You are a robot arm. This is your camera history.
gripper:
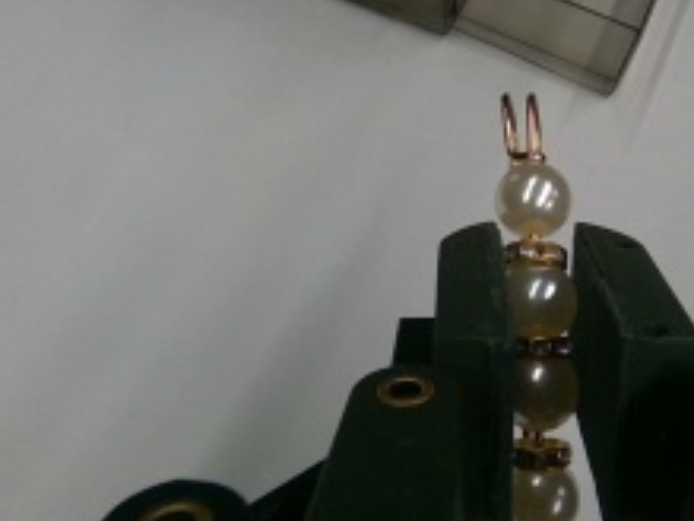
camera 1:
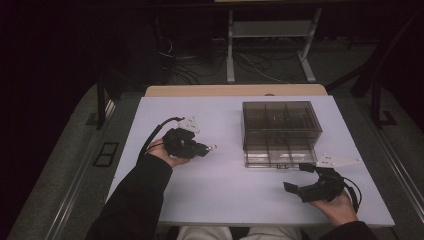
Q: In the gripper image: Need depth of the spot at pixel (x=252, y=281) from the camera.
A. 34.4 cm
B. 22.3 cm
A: B.
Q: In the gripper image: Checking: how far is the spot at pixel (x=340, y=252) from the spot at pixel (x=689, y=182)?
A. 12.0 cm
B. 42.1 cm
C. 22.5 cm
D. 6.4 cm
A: A.
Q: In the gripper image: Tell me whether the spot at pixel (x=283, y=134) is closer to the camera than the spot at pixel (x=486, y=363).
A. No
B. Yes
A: A.
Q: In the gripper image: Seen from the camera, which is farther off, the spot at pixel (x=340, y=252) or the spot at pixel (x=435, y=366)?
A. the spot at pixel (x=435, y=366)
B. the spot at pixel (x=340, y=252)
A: B.
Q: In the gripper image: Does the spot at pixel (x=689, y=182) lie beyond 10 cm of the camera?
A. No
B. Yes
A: B.
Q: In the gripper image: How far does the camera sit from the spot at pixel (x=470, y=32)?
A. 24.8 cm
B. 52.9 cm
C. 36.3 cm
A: A.
